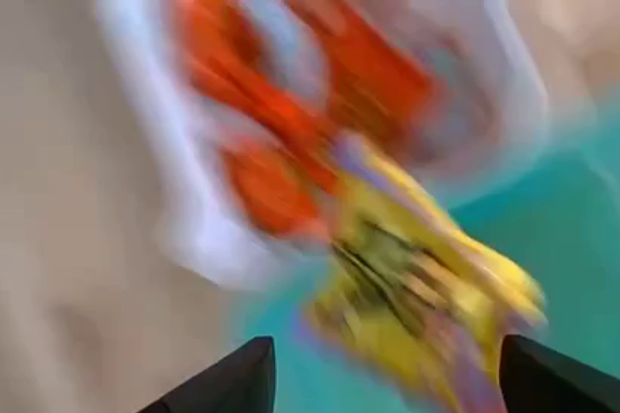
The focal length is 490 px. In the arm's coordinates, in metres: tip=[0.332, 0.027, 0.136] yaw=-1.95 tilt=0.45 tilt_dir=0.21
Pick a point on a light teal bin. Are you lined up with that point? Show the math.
Light teal bin: pixel (616, 218)
Where the gripper would land: (443, 313)
Offset right in the picture ≈ 0.079 m
Offset up in the picture ≈ 0.045 m
Picture right, in the arm's axes = (cos(yaw), sin(yaw)) = (cos(-1.95), sin(-1.95)) = (-0.370, -0.929)
Picture up, in the arm's axes = (-sin(yaw), cos(yaw)) = (0.929, -0.370)
Move = offset right * picture right + offset up * picture up = 0.079 * (-0.370, -0.929) + 0.045 * (0.929, -0.370) = (0.013, -0.090) m
New position = tip + move = (0.332, 0.027) + (0.013, -0.090) = (0.345, -0.063) m
Distance to move = sqrt(0.013^2 + (-0.090)^2) = 0.091 m
Lined up (within 0.02 m)? 0.091 >= 0.02, so no
